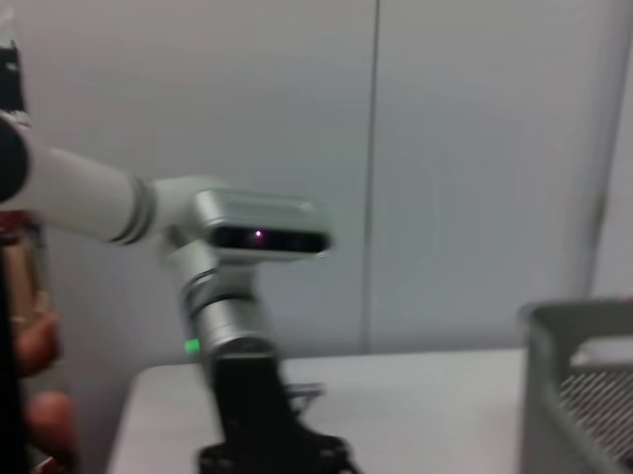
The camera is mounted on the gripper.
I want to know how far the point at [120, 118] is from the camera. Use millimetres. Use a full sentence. In camera coordinates, the point at [120, 118] has a depth of 678 mm.
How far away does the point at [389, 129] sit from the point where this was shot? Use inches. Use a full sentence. From where the picture was taken, the point at [389, 129] is about 29 in away.
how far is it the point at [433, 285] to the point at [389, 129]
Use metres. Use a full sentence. The Euclidean distance from the point at [433, 285] to the point at [389, 129] measures 0.22 m.
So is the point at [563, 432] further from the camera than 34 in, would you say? No.
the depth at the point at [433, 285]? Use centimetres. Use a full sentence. The point at [433, 285] is at a depth of 81 cm.
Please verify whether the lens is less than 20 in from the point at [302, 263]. No.
